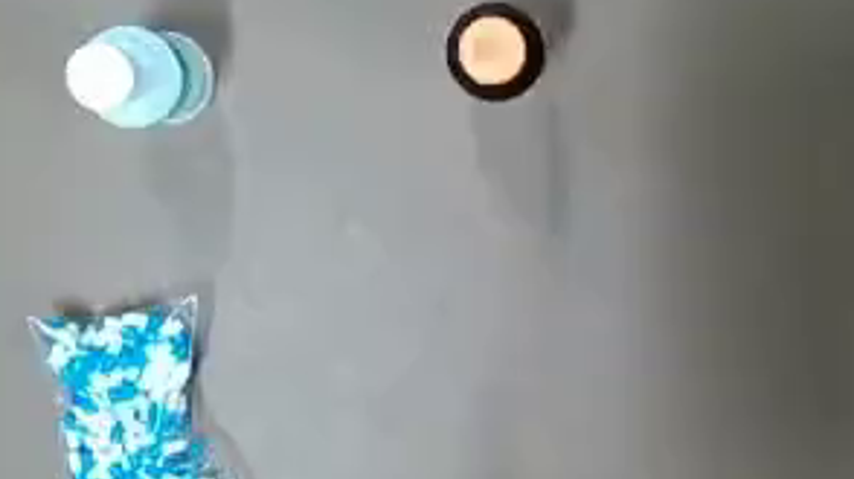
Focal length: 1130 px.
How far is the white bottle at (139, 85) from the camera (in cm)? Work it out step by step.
Real size ≈ 4.4 cm
Edges: (139, 27), (139, 126)
Size in pixels = 126 − 27 = 99 px
Depth = focal length × real size ÷ size in pixels = 1130 × 4.4 ÷ 99 = 50.2 cm
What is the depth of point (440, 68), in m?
0.577
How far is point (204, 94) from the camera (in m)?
0.569
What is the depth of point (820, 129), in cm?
58.4
